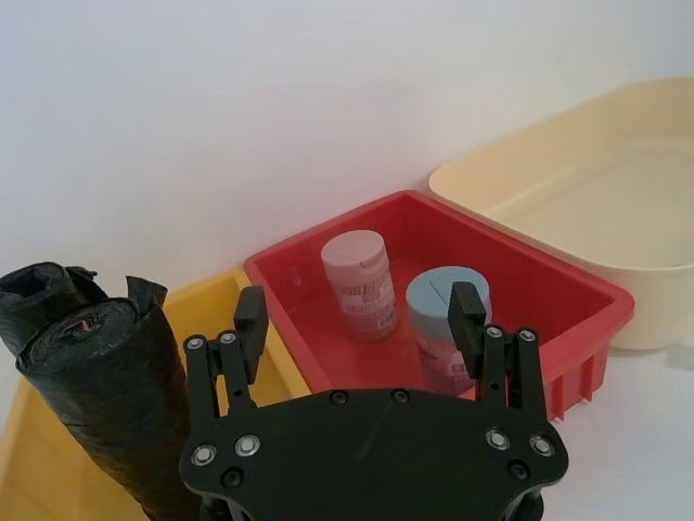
- What's the depth to the spot at (679, 208) (inches)? Answer in JSON.
- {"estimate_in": 16.9}
- How much farther away does the spot at (602, 148) sit than the spot at (380, 315) (inches)? Answer in JSON.
- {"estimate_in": 7.4}
- Please tell me the depth of the spot at (395, 335) as seen from the camera. I need it in inches. Answer in JSON.
- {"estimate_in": 14.5}
